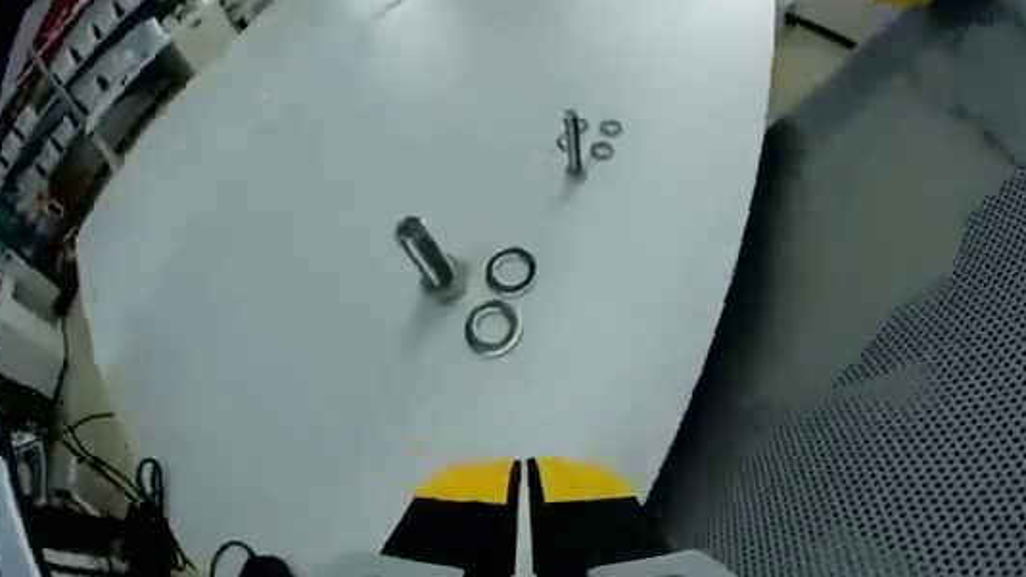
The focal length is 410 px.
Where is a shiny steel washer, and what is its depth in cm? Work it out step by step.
Position in the image: (495, 309)
Edge pixels: (481, 306), (505, 354)
Size in pixels = sqrt((505 - 481)^2 + (354 - 306)^2) = 54 px
Physical size: about 3.5 cm
Distance from the camera = focal length * physical size / size in pixels = 410 * 3.5 / 54 = 26.6 cm
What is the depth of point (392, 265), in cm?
28.8
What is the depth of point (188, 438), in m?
0.247
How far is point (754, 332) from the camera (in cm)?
22.8
